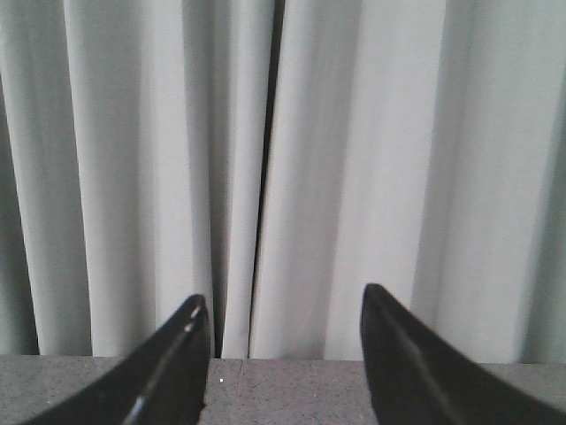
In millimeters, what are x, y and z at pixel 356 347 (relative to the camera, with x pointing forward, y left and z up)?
(697, -122, -231)

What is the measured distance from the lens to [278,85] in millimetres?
576

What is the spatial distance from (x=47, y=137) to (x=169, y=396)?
2.067 feet

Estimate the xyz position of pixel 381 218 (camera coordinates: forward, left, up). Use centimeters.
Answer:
(62.8, -14.6, -2.3)

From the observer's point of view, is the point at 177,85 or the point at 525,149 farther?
the point at 525,149

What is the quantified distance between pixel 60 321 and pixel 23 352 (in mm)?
84

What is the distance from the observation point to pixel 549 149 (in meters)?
0.587

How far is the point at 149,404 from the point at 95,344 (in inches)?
26.96

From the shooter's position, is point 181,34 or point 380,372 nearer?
point 380,372

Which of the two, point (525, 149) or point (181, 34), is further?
point (525, 149)

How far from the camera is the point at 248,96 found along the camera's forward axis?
562 mm

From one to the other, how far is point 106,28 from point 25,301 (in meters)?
0.437

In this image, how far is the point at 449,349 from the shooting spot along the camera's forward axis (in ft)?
0.264

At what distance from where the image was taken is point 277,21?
57.0 centimetres

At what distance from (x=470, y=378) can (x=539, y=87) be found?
0.618m

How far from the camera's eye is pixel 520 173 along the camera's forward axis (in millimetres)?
607

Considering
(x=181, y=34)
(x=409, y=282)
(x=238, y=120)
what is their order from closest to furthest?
(x=181, y=34), (x=238, y=120), (x=409, y=282)

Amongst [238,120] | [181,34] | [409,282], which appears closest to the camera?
[181,34]

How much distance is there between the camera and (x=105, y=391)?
7.0 centimetres

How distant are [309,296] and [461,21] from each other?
17.00 inches

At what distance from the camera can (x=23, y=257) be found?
0.678 metres

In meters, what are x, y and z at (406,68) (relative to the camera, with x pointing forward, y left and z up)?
(0.569, -0.164, 0.173)

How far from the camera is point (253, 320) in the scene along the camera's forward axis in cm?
65.5
